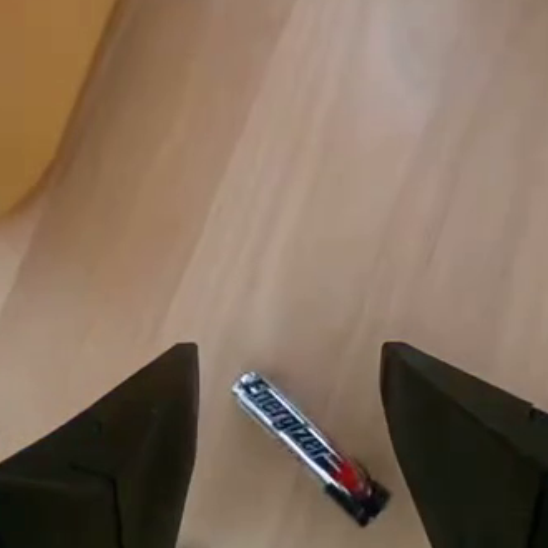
Are the gripper fingertips closer than 3 in to the battery at <361, 495>? Answer yes or no.
Yes
